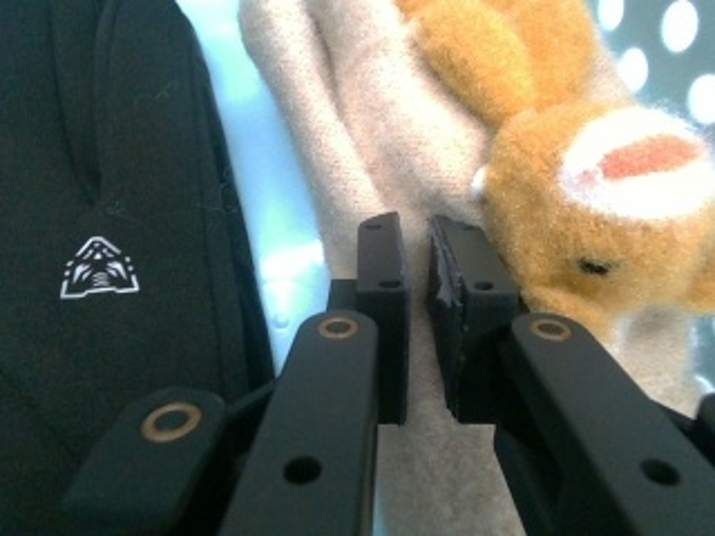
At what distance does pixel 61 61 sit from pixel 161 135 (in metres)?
0.03

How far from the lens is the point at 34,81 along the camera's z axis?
4.55 inches

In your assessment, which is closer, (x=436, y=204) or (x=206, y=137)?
(x=436, y=204)

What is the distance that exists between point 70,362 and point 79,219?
0.03 metres

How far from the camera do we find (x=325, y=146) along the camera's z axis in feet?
0.37

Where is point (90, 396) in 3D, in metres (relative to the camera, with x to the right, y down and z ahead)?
(-0.055, 0.027, 0.104)

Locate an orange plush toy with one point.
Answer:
(590, 188)

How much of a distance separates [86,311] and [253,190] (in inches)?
2.12

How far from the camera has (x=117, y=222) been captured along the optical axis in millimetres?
113

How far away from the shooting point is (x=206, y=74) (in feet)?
0.45

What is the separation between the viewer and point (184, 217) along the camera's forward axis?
0.391 feet

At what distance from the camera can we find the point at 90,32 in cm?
12.4

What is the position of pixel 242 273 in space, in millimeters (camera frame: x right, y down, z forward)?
(-30, 1, 131)

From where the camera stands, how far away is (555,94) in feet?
0.32

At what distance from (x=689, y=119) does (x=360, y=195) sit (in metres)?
0.07

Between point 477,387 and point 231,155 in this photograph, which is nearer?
point 477,387

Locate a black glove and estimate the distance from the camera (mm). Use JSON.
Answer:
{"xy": [79, 224], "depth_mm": 110}

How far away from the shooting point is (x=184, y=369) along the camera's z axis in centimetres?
11.3

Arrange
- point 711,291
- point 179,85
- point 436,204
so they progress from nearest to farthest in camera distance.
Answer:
1. point 711,291
2. point 436,204
3. point 179,85
